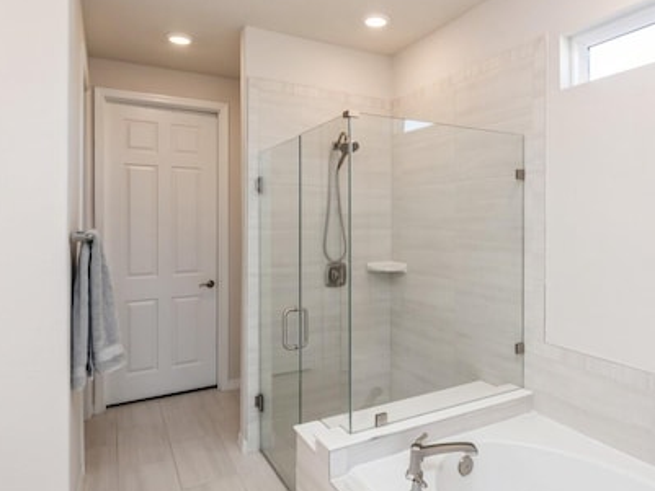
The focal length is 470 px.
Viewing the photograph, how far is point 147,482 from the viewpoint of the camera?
270 centimetres

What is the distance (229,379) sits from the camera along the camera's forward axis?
4.05 m

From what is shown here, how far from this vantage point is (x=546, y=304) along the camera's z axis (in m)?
2.08

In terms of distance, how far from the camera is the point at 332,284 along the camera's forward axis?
2.31m

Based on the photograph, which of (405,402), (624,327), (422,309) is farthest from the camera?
(422,309)

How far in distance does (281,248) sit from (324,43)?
4.56 feet

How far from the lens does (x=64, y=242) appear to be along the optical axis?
71.4 inches

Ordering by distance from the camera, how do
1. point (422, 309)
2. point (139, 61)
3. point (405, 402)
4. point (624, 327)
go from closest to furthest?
point (624, 327), point (405, 402), point (422, 309), point (139, 61)

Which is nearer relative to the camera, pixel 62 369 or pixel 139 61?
pixel 62 369

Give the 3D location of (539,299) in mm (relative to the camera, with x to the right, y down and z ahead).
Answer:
(991, 250, 2118)

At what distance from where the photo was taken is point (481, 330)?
2386mm

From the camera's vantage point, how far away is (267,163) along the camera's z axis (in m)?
2.82

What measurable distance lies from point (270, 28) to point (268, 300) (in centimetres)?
162

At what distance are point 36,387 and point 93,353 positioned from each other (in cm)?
23

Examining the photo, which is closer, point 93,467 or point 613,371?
point 613,371

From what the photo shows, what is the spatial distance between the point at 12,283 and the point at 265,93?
1.68 m

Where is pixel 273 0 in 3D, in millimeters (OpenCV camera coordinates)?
(-274, -1293, 2484)

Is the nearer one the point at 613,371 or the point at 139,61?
the point at 613,371

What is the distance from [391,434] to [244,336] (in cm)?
129

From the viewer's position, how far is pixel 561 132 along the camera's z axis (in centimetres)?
197

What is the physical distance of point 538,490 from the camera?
73.4 inches

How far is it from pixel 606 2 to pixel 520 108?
564 mm

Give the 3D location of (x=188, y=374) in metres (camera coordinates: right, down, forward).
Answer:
(-1.08, 1.02, 3.99)
